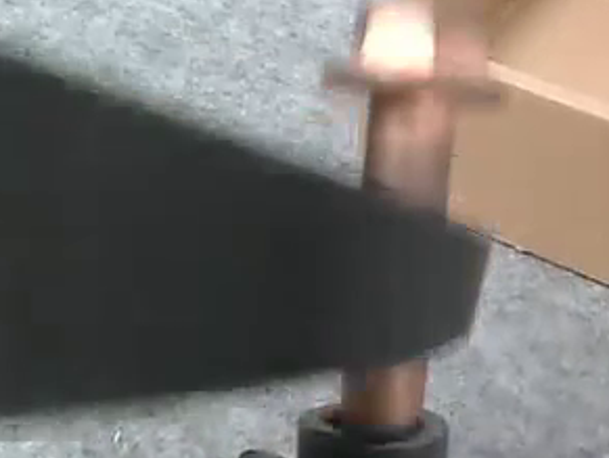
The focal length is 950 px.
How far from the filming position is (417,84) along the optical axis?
115 millimetres

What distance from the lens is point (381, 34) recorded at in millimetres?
118

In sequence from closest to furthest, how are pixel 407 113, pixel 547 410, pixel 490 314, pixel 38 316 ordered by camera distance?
pixel 38 316 → pixel 407 113 → pixel 547 410 → pixel 490 314

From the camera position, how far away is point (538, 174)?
30.4 cm

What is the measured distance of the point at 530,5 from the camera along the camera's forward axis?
17.06 inches

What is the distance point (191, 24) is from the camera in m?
0.417

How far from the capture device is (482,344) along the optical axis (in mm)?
302

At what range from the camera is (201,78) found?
39.2cm

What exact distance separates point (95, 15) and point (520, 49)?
18.0 centimetres

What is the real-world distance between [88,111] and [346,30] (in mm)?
363

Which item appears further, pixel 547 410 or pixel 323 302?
pixel 547 410

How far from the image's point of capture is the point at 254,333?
0.082 metres

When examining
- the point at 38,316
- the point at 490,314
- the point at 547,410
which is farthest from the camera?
the point at 490,314

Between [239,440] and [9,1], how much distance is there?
0.237m

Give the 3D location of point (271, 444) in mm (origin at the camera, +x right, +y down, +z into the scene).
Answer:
(-10, 63, 276)

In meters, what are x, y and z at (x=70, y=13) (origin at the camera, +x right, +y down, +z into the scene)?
(-0.097, -0.089, 0.418)

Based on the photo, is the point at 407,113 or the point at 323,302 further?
the point at 407,113

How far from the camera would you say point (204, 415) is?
28.2 cm

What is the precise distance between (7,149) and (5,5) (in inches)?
15.10

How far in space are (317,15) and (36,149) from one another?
0.373 meters

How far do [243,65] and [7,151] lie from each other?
0.341 meters

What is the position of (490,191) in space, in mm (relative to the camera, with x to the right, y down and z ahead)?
(63, -13, 319)
